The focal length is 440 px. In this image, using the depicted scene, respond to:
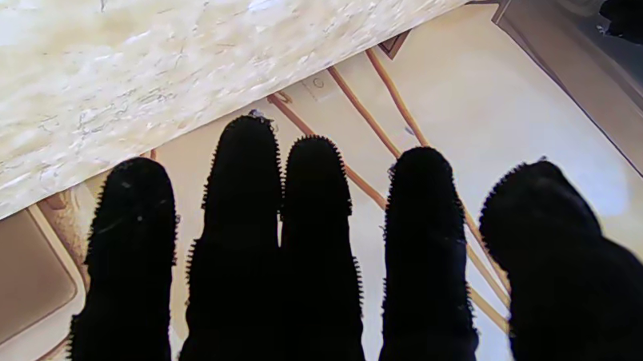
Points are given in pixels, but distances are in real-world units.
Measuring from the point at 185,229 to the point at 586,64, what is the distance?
0.655m

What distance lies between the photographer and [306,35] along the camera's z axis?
15.57 inches

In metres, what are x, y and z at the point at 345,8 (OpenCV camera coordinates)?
(0.022, -0.155, 0.392)

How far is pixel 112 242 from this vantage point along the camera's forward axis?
0.092 meters

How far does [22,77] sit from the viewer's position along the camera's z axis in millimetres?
219

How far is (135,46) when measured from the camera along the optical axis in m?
0.254

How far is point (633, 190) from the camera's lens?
616mm

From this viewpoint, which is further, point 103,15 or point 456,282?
point 103,15

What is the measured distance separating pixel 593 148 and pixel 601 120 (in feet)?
0.165

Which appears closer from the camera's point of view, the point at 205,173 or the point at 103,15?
the point at 103,15

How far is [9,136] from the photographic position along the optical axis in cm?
25.9

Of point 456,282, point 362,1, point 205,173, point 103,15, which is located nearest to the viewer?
point 456,282

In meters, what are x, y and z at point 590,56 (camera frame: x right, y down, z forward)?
(0.433, -0.201, 0.689)

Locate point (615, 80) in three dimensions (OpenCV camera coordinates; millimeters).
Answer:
(469, -161, 681)

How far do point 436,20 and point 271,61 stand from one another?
1.173ft

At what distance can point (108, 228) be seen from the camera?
93mm

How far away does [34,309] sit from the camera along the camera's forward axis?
332 mm

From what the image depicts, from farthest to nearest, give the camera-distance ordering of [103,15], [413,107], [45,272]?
1. [413,107]
2. [45,272]
3. [103,15]

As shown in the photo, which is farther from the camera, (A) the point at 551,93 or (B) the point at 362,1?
(A) the point at 551,93

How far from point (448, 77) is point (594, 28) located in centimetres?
30.2

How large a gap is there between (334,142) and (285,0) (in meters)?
0.236

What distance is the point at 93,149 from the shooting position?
1.124ft

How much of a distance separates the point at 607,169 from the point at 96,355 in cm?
70.7
